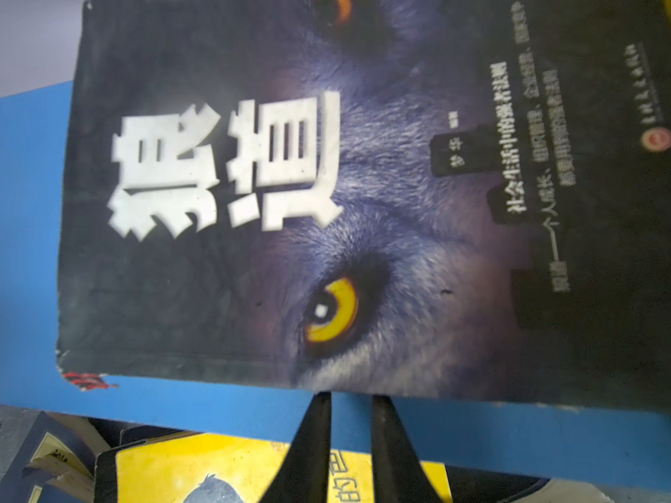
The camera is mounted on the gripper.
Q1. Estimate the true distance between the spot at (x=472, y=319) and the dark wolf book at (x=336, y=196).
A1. Just about 5.2 cm.

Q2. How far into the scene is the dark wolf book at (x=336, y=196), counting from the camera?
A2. 9.1 cm from the camera.

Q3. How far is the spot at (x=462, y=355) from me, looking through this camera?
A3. Close to 7.4 cm.

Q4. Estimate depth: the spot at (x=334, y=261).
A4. Looks like 8.8 cm.

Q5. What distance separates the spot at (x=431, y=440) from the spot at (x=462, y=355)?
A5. That's roughly 4.1 cm.

